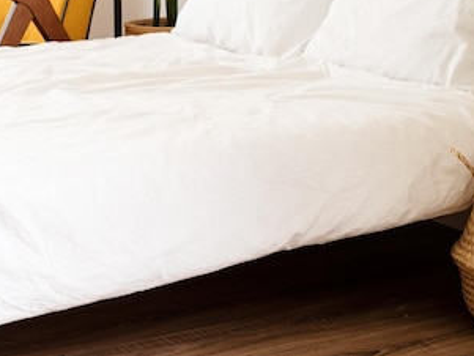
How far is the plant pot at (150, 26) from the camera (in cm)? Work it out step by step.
Opposite edges: (124, 31), (172, 26)
Real span ≈ 17.3 cm
Apparent span = √((172 − 124)² + (31 − 26)²) = 48 px
Focal length ≈ 1180 px
Depth = focal length × real span ÷ apparent span = 1180 × 17.3 ÷ 48 = 425.3 cm
